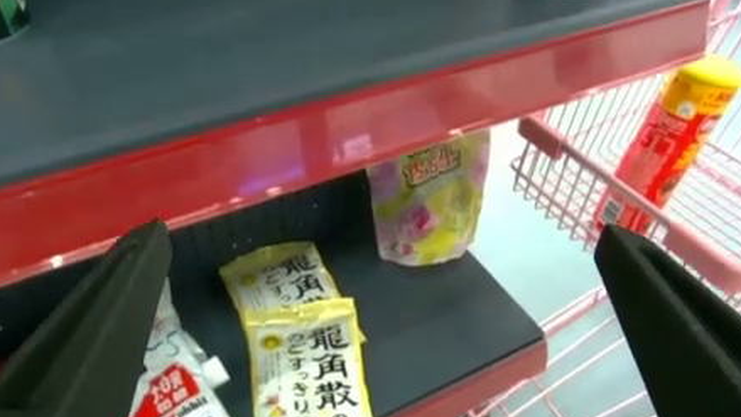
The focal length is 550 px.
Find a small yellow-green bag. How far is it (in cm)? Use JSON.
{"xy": [429, 198], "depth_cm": 71.0}
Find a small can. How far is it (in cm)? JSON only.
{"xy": [667, 122], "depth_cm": 56.7}
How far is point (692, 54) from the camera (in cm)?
38.6
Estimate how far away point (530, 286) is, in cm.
145.0
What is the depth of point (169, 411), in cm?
57.3
